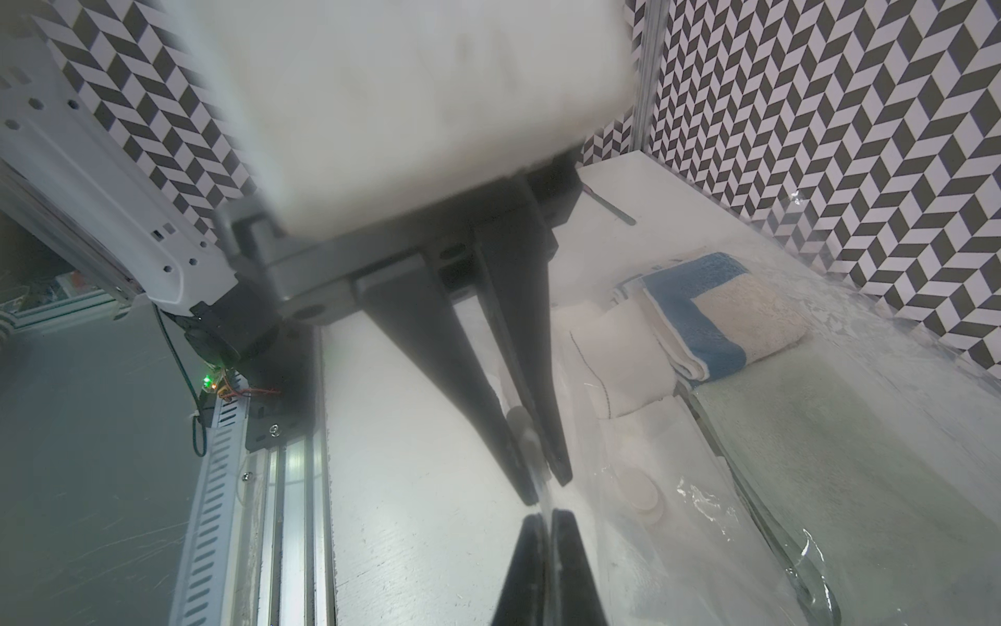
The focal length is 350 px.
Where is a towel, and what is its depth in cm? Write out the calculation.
Location: (721, 320)
Opposite edges: (683, 261), (752, 362)
Span in the image = sqrt((752 - 683)^2 + (362 - 261)^2) = 122 px
Actual span: about 17.4 cm
Distance from the camera = focal length * actual span / span in the image = 350 * 17.4 / 122 = 49.9 cm
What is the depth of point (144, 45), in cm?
44.1
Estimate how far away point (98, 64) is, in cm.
43.2
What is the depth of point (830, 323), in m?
0.463
